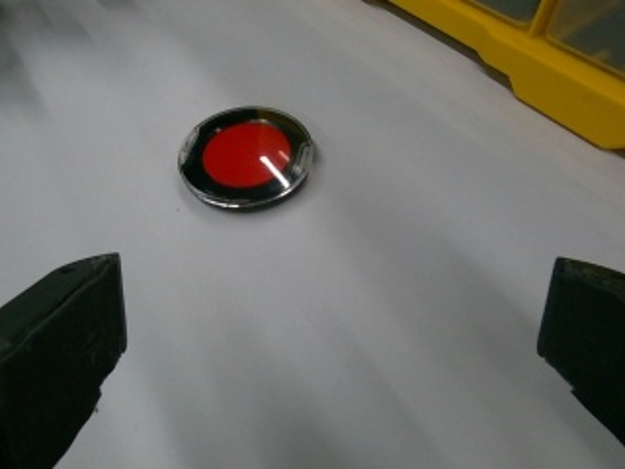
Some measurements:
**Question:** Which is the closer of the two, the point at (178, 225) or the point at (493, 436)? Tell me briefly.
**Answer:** The point at (493, 436), by the look of it.

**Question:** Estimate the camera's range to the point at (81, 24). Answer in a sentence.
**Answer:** It's 27.9 cm away.

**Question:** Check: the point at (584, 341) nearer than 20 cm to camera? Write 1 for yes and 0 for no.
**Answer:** 1

